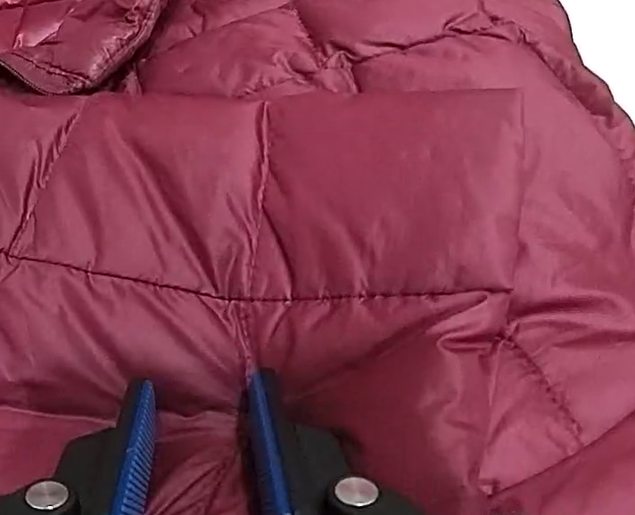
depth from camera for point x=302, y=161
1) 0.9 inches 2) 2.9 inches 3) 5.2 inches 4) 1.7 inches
3

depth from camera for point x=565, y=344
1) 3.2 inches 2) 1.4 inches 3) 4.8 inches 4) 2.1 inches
3

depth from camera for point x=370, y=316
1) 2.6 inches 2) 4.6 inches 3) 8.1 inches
2

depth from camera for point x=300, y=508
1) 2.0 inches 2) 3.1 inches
2

